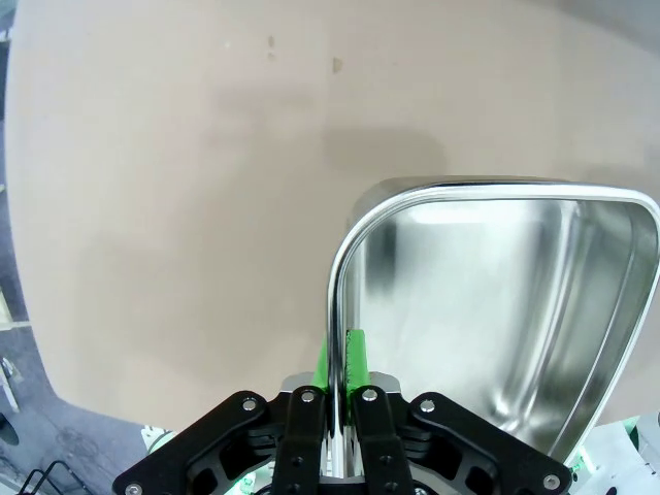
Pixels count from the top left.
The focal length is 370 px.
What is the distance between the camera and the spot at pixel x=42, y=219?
33 centimeters
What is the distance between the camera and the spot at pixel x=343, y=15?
27 centimeters
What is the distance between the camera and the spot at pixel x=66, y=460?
163 centimeters
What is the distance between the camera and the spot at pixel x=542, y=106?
28 centimeters
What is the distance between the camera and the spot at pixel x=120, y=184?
31 centimeters
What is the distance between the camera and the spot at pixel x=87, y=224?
33 centimeters
